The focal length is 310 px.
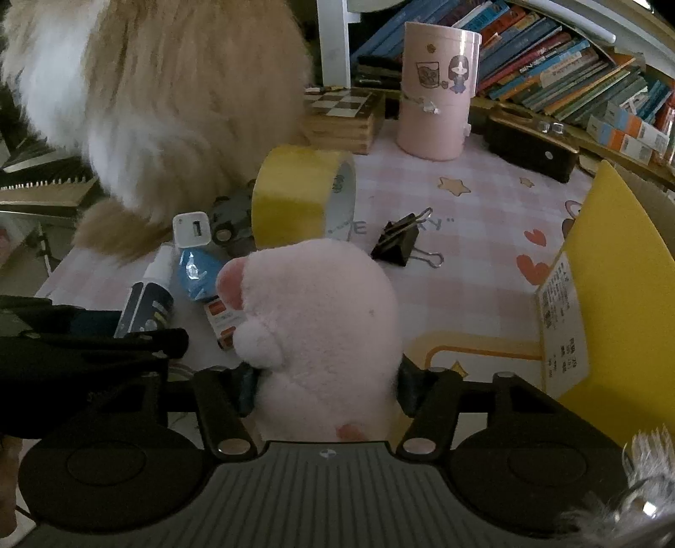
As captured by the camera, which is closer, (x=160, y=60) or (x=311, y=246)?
(x=311, y=246)

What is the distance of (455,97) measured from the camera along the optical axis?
28.2 centimetres

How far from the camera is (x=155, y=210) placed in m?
0.244

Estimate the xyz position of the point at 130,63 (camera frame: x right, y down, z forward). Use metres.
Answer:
(-0.148, -0.166, 0.163)

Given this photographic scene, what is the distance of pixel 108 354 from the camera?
101mm

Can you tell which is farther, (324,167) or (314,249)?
(324,167)

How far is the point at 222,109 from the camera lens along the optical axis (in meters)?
0.207

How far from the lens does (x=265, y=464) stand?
0.052m

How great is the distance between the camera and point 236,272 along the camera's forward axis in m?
0.119

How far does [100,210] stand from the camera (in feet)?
0.932

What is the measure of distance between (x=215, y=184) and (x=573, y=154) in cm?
41.8

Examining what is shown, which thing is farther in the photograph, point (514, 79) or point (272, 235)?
point (514, 79)

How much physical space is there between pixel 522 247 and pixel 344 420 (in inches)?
9.07

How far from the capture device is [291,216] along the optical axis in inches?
6.36

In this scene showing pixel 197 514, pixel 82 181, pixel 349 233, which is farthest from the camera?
pixel 82 181

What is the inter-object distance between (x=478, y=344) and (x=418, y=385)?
0.111 m

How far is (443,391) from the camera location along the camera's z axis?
0.262 ft

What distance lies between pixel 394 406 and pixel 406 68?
13.46 inches

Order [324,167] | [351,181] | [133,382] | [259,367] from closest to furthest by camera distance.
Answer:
[133,382] < [259,367] < [324,167] < [351,181]

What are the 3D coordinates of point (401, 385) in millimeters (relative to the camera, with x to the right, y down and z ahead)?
(27, 37, 107)

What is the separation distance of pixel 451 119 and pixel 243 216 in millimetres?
255

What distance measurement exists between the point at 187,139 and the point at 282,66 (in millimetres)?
113

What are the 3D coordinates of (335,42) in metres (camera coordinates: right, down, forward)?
(0.015, -0.354, 0.373)
